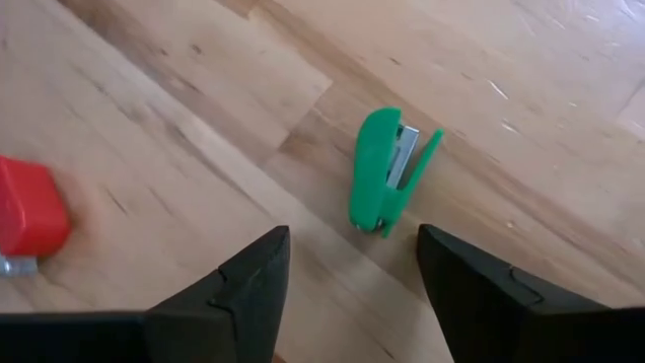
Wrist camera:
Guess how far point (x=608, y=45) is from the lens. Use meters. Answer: 0.111 m or so.
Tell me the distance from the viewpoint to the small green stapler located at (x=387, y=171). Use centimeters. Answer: Roughly 9.9 cm from the viewpoint.
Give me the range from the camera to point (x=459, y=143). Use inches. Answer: 4.4 in.
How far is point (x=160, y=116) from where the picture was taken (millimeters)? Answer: Its depth is about 130 mm.
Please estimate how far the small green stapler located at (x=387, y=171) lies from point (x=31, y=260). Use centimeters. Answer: I get 12.9 cm.
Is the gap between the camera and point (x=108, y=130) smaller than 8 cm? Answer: no
